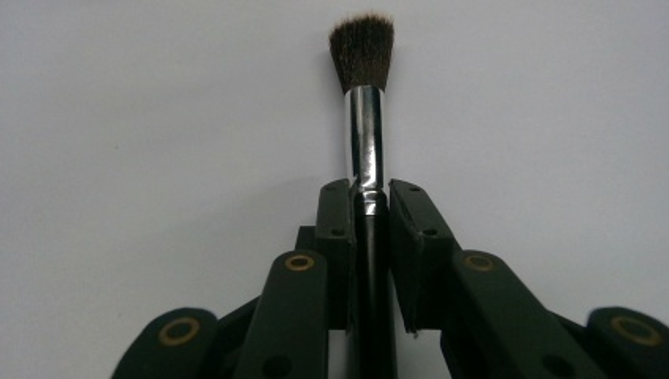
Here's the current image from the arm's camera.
1. Tell me the distance from the camera to the spot at 352,75.
Roughly 10.7 cm from the viewpoint.
2. Tell me the distance from the camera to the spot at 502,57.
Roughly 13.7 cm from the viewpoint.
3. Tell me the distance from the camera to the spot at 226,142.
Roughly 12.2 cm from the viewpoint.
4. Tell me the distance from the camera to the spot at 10,270.
Roughly 10.5 cm from the viewpoint.
5. Tell me the distance from the camera to the spot at 472,150.
Roughly 12.1 cm from the viewpoint.
